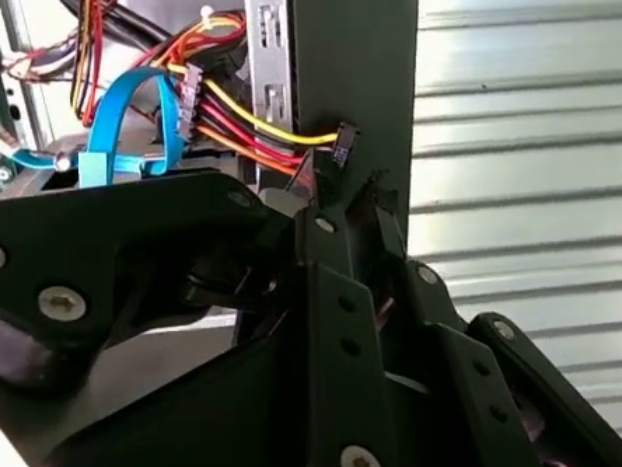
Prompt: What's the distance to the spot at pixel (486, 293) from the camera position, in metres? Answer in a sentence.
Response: The z-distance from the camera to the spot at pixel (486, 293) is 0.43 m.

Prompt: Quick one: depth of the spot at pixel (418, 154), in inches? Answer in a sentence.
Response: The spot at pixel (418, 154) is at a depth of 15 in.

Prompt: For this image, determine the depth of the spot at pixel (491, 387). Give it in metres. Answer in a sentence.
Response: The camera sees the spot at pixel (491, 387) at a depth of 0.09 m.

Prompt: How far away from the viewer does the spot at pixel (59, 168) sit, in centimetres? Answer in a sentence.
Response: The spot at pixel (59, 168) has a depth from the camera of 26 cm.

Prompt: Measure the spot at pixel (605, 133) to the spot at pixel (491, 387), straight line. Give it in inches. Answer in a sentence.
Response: The Euclidean distance from the spot at pixel (605, 133) to the spot at pixel (491, 387) measures 14 in.

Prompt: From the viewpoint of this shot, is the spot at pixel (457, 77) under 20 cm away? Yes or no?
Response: No.

